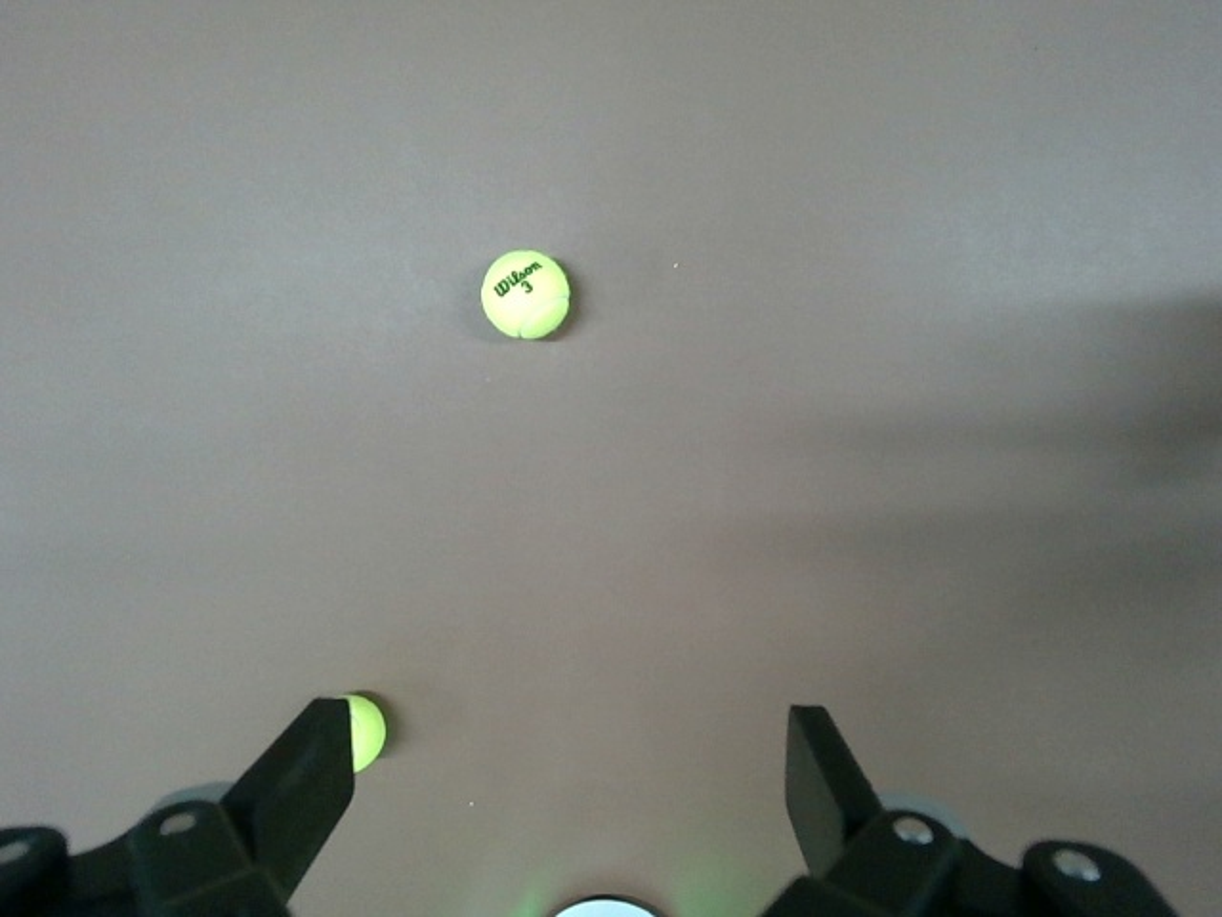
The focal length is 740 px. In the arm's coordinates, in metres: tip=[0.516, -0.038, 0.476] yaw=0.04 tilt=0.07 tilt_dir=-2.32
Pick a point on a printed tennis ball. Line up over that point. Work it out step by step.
Printed tennis ball: pixel (526, 297)
Going straight down, the gripper lands at: (632, 463)
Gap right in the picture ≈ -0.078 m
Gap up in the picture ≈ 0.138 m
Picture right, in the arm's axes = (cos(yaw), sin(yaw)) = (cos(0.04), sin(0.04)) = (0.999, 0.040)
Picture up, in the arm's axes = (-sin(yaw), cos(yaw)) = (-0.040, 0.999)
Move = gap right * picture right + gap up * picture up = -0.078 * (0.999, 0.040) + 0.138 * (-0.040, 0.999) = (-0.083, 0.135) m
Goal = tip + move = (0.516, -0.038) + (-0.083, 0.135) = (0.433, 0.097) m
Distance to move = sqrt((-0.083)^2 + 0.135^2) = 0.158 m
Already lined up (within 0.02 m)? 0.158 >= 0.02, so no
